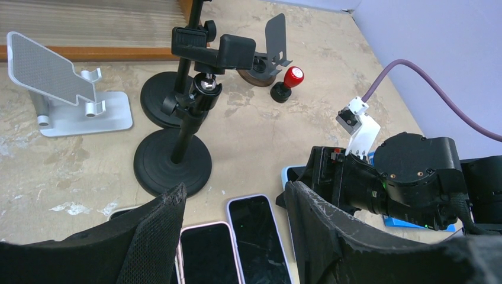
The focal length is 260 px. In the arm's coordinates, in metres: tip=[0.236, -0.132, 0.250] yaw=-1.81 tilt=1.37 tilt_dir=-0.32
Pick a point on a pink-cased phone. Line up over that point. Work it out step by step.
Pink-cased phone: at (215, 223)
Where the gripper would land: (179, 245)
Error right in the picture ≈ 0.045 m
Error up in the picture ≈ 0.032 m
Picture right, in the arm's axes = (cos(yaw), sin(yaw)) = (cos(-1.81), sin(-1.81)) = (-0.237, -0.972)
Picture up, in the arm's axes = (-sin(yaw), cos(yaw)) = (0.972, -0.237)
Move = error right * picture right + error up * picture up = 0.045 * (-0.237, -0.972) + 0.032 * (0.972, -0.237) = (0.020, -0.051) m
Target = tip + move = (0.236, -0.132) + (0.020, -0.051) = (0.256, -0.183) m
Distance to move = sqrt(0.020^2 + (-0.051)^2) = 0.055 m
Lined up before moving (within 0.02 m)? 0.055 >= 0.02, so no
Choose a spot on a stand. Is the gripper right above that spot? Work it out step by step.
Stand: at (32, 60)
Where the gripper would land: (179, 245)
Error right in the picture ≈ -0.188 m
Error up in the picture ≈ 0.150 m
Picture right, in the arm's axes = (cos(yaw), sin(yaw)) = (cos(-1.81), sin(-1.81)) = (-0.237, -0.972)
Picture up, in the arm's axes = (-sin(yaw), cos(yaw)) = (0.972, -0.237)
Move = error right * picture right + error up * picture up = -0.188 * (-0.237, -0.972) + 0.150 * (0.972, -0.237) = (0.190, 0.147) m
Target = tip + move = (0.236, -0.132) + (0.190, 0.147) = (0.426, 0.015) m
Distance to move = sqrt(0.190^2 + 0.147^2) = 0.240 m
Lined up (within 0.02 m)? 0.240 >= 0.02, so no
